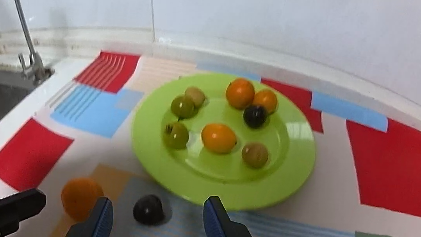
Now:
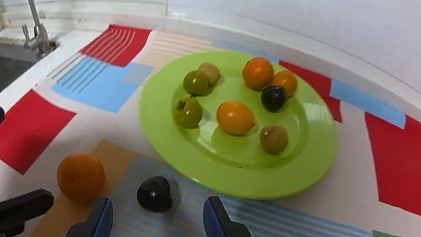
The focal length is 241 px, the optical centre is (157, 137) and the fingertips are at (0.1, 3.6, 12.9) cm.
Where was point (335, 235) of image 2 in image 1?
out of view
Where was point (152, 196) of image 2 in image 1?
[146, 212]
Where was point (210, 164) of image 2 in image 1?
[197, 181]
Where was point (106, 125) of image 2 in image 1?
[102, 150]
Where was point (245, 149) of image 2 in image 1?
[229, 165]
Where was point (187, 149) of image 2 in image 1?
[176, 169]
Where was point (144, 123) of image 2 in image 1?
[136, 146]
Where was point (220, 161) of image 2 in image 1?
[206, 178]
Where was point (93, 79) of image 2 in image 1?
[88, 106]
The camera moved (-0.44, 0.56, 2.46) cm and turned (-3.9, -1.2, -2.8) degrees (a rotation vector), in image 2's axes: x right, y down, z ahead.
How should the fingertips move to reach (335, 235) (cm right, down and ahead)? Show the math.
Match in image 1: out of view, so can't triangulate
Depth ≈ 15.4 cm
Right of the camera ≈ 15.4 cm
Down from the camera ≈ 8.4 cm
Offset = (right, down, depth) − fingertips = (15.4, 8.4, 15.4) − (0.1, 3.6, 12.9) = (15.3, 4.8, 2.5) cm
Between the fingers? no
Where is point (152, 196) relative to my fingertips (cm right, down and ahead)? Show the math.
Match in image 1: (146, 212)
Lens distortion: small
Corrected for the turn = (146, 212) rotated by (3.9, 1.2, 2.8) degrees = (148, 194)
Disparity in x = 148 − 152 = -4 px, too small to triangulate
Depth ≈ 17.2 cm
Right of the camera = (x − centre x) × depth ÷ focal length = (152 − 157) × 17.2 ÷ 241 = -0.4 cm
Down from the camera = (y − centre y) × depth ÷ focal length = (196 − 137) × 17.2 ÷ 241 = 4.2 cm
Offset = (right, down, depth) − fingertips = (-0.4, 4.2, 17.2) − (0.1, 3.6, 12.9) = (-0.5, 0.6, 4.3) cm
Between the fingers? no
